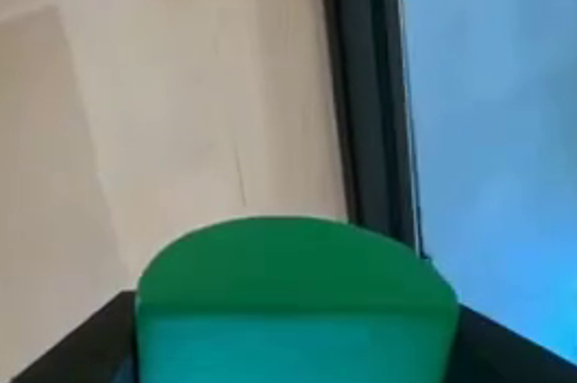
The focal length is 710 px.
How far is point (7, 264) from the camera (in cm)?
24.7
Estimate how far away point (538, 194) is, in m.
1.620
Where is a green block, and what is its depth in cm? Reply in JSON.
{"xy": [292, 314], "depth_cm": 8.7}
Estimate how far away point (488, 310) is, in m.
1.677
